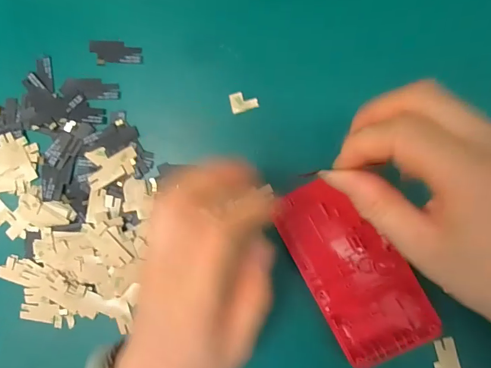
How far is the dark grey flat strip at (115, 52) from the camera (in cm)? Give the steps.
Endpoints: (89, 51), (142, 51)
True size ≈ 3.8 cm
Size in the image = 142 - 89 = 53 px
Focal length ≈ 390 px
Distance = focal length · true size / size in the image = 390 · 3.8 / 53 = 28.0 cm
